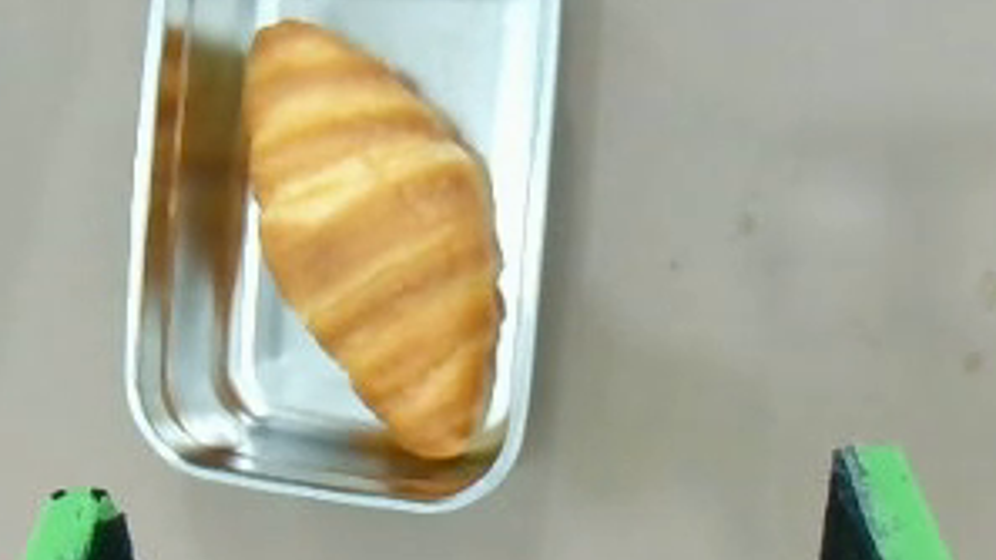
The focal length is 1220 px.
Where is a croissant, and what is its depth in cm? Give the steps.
Position in the image: (370, 192)
Endpoints: (349, 46), (407, 448)
Apparent size = sqrt((407 - 349)^2 + (448 - 46)^2) = 406 px
Actual size ≈ 12.4 cm
Distance = focal length * actual size / apparent size = 1220 * 12.4 / 406 = 37.3 cm
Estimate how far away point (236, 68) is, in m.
0.388
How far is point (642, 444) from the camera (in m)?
0.374
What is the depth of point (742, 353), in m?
0.365
